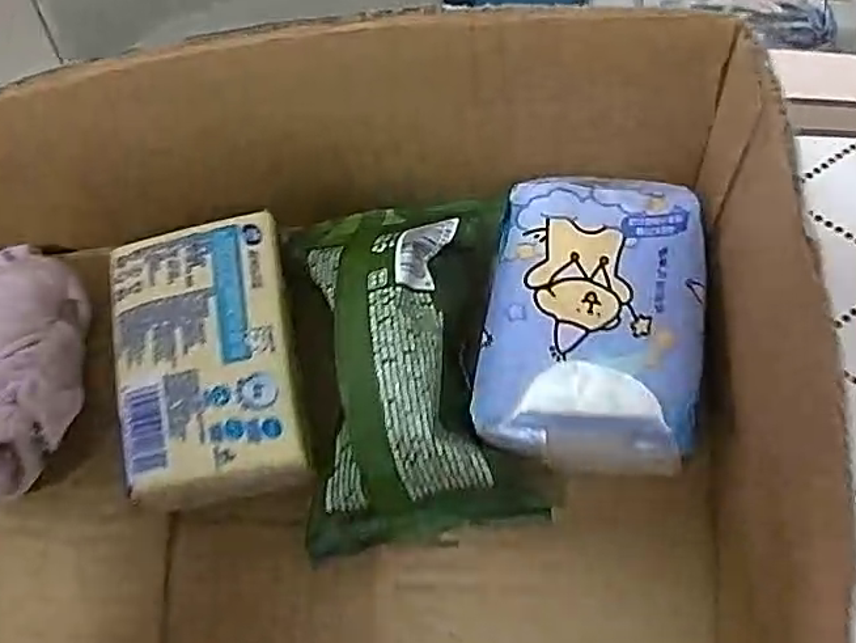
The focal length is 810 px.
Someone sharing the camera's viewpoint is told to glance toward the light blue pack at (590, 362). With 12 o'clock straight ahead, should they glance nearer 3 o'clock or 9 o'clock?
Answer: 3 o'clock
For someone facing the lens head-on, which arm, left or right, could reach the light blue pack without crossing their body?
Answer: left
